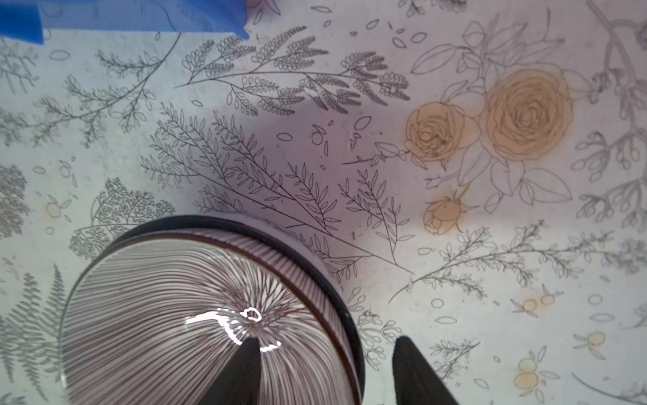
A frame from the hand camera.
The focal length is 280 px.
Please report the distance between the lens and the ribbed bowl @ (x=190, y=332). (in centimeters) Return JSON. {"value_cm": 14}
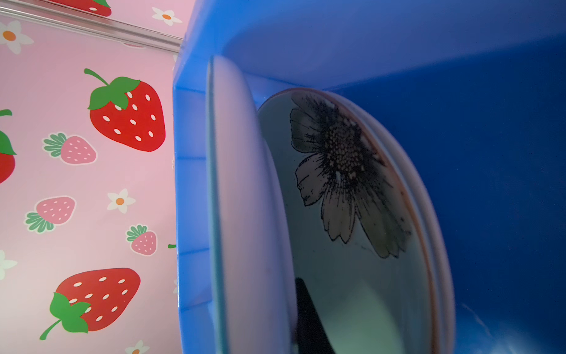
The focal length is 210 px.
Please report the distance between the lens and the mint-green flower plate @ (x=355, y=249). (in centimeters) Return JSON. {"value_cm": 11}
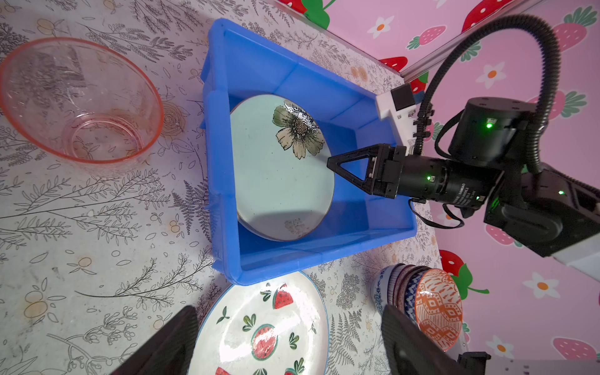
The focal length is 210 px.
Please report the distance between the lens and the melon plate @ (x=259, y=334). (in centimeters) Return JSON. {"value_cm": 28}
